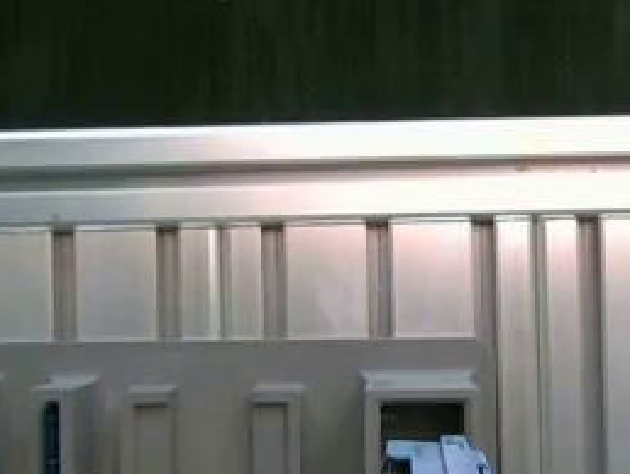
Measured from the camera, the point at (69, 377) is thirty-six centimetres away.
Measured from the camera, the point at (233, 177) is thirty-seven centimetres away.
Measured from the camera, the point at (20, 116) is one hundred twenty-two centimetres away.
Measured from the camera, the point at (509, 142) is thirty-six centimetres away.
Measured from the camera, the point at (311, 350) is thirty-six centimetres away.
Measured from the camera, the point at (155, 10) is one hundred twenty-one centimetres away.
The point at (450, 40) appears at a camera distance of one hundred eighteen centimetres.
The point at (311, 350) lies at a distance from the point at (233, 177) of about seven centimetres.
